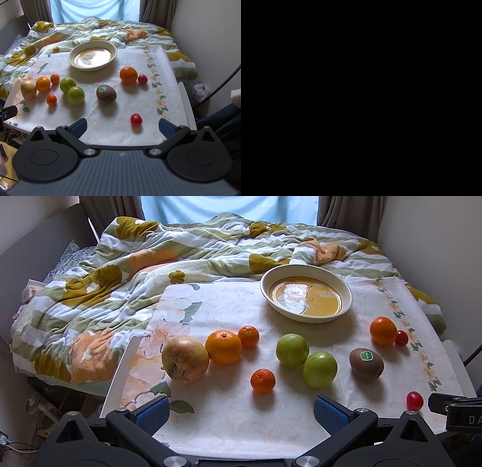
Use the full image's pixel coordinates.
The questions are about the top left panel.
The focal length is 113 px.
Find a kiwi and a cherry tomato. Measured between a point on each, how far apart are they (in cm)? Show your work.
Kiwi: at (106, 94), depth ≈ 29.0 cm
Cherry tomato: at (136, 119), depth ≈ 27.0 cm
Difference in the image plane ≈ 9.8 cm
Depth difference = 29.0 − 27.0 = 2.0 cm
Distance = √(difference in the image plane² + depth difference²) = √(9.8² + 2.0²) = 10.0 cm
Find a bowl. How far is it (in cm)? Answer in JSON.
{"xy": [71, 60], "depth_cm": 39.1}
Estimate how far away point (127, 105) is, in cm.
31.6
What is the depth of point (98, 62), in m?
0.414
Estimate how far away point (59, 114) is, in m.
0.287
